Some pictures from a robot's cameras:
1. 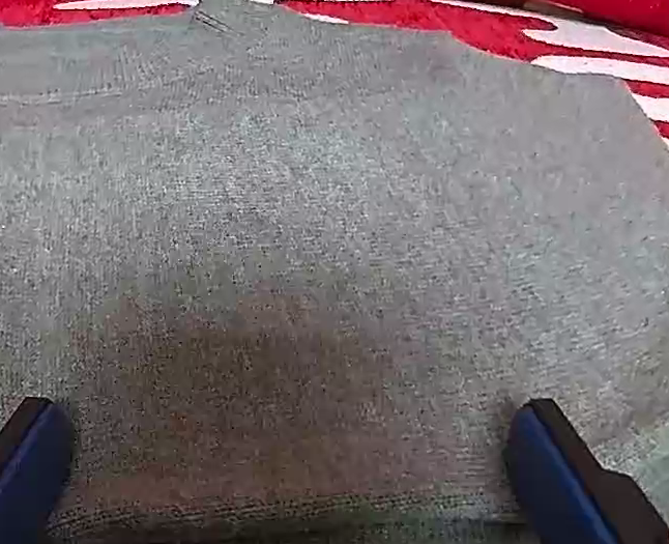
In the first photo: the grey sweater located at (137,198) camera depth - 167mm
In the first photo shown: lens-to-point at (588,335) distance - 140mm
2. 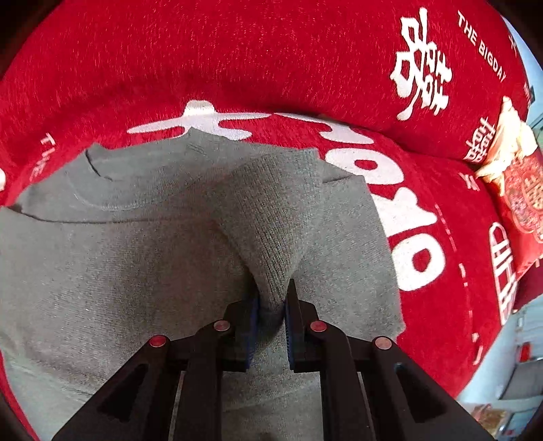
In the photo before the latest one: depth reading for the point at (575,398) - 127mm
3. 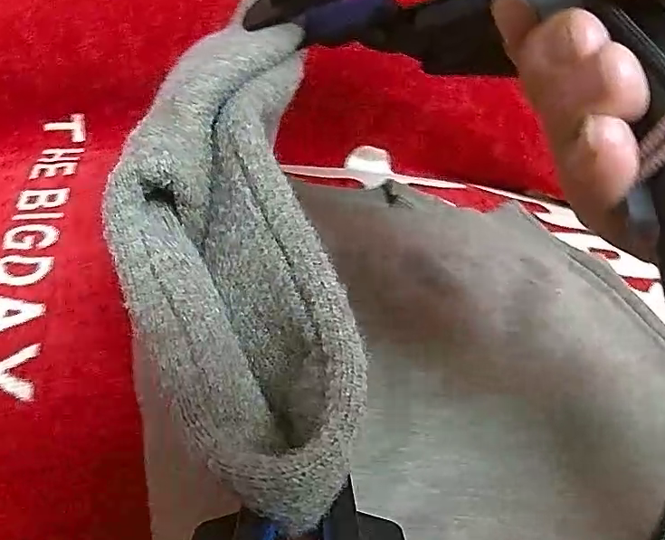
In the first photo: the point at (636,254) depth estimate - 155mm
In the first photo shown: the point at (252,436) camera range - 119mm
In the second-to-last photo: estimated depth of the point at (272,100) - 215mm
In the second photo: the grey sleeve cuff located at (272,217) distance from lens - 117mm
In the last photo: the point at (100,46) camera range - 352mm
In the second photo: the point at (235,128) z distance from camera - 217mm
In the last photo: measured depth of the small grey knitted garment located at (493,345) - 282mm
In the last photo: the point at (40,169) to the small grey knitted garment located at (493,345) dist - 336mm
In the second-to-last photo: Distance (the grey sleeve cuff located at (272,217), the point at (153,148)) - 152mm
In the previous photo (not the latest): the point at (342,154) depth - 239mm
